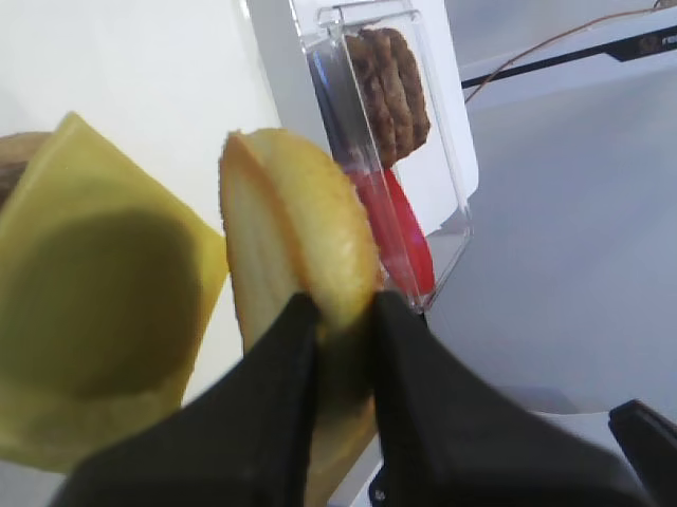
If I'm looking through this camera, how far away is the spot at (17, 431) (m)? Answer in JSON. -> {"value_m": 0.128}
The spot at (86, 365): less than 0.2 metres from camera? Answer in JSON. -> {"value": true}
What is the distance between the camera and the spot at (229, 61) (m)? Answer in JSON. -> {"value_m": 0.269}
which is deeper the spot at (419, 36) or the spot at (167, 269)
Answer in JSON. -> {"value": "spot at (419, 36)"}
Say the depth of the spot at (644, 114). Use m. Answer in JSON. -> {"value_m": 1.069}
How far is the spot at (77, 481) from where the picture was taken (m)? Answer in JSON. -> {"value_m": 0.051}
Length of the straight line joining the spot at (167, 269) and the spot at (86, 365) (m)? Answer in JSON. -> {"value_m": 0.038}
